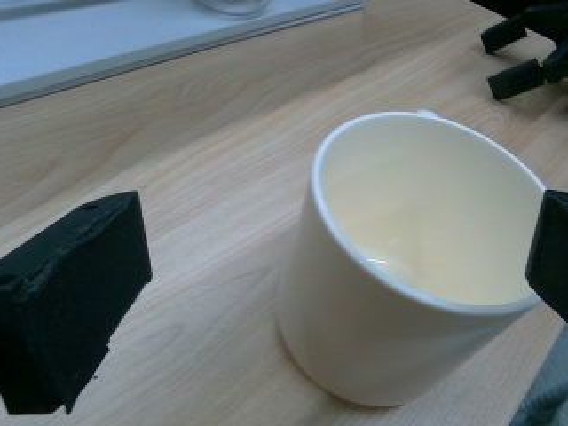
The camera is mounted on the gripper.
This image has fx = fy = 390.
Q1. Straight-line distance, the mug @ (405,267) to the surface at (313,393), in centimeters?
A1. Close to 7.7 cm.

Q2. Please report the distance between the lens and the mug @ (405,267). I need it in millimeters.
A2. The depth is 195 mm.

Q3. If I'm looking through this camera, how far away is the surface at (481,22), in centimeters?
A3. 45.6 cm or so.

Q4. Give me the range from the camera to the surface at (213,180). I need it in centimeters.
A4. That's 23.3 cm.

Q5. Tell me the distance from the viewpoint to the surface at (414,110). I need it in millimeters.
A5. Close to 310 mm.

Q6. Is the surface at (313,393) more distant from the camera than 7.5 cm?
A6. yep

